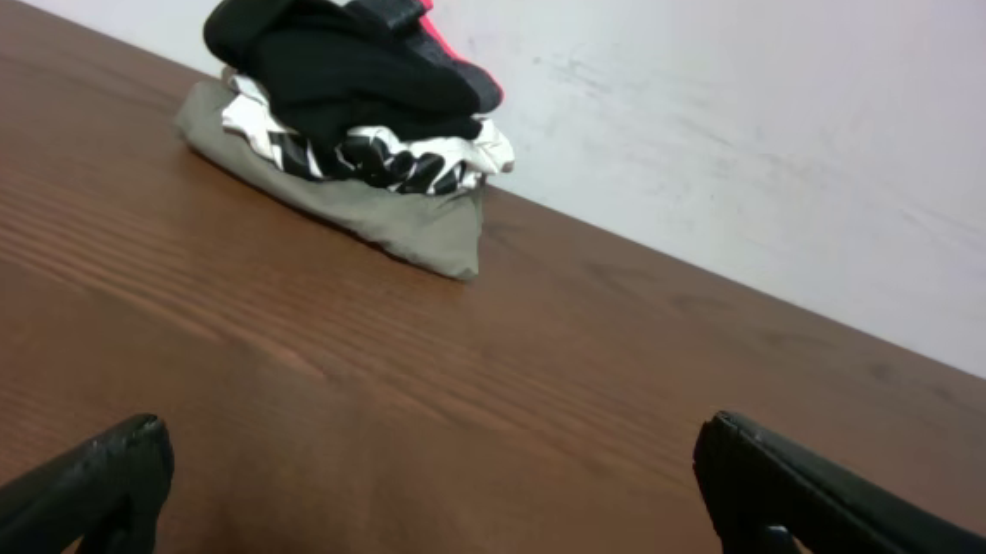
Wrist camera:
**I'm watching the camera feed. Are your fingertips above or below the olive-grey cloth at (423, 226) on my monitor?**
Below.

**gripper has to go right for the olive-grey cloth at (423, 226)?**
No.

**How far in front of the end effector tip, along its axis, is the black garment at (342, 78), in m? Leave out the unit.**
0.354

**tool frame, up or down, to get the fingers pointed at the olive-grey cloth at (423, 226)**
down

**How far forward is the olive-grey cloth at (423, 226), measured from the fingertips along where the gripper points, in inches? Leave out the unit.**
12.8

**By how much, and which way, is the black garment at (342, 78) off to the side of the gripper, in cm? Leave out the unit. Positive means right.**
-7.0

